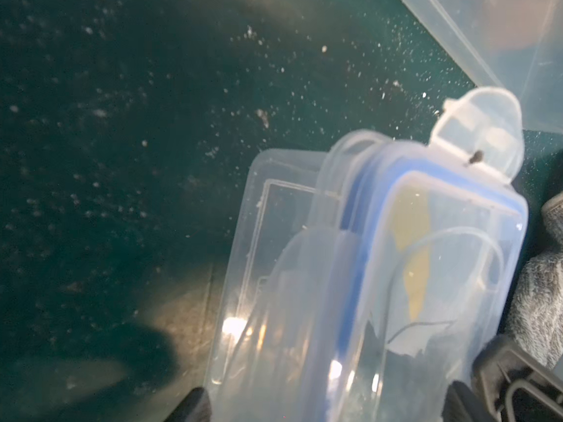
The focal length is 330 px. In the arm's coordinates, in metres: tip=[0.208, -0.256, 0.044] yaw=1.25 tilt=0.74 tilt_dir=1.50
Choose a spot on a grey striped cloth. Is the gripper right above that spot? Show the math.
Grey striped cloth: pixel (561, 251)
Spot straight below the gripper: (266, 332)
Error right in the image ≈ 0.261 m
Error up in the image ≈ -0.040 m (as if seen from straight overhead; perspective puts the point's pixel above the landing spot)
Image right, in the arm's axes = (cos(yaw), sin(yaw)) = (cos(1.25), sin(1.25)) = (0.315, 0.949)
Image up, in the arm's axes = (-sin(yaw), cos(yaw)) = (-0.949, 0.315)
Move = error right · image right + error up · image up = 0.261 · (0.315, 0.949) + (-0.040) · (-0.949, 0.315) = (0.120, 0.235) m
Target = tip + move = (0.208, -0.256) + (0.120, 0.235) = (0.328, -0.021) m
Length of the move = √(0.120² + 0.235²) = 0.264 m
Lined up (within 0.02 m)? 0.264 ≥ 0.02, so no
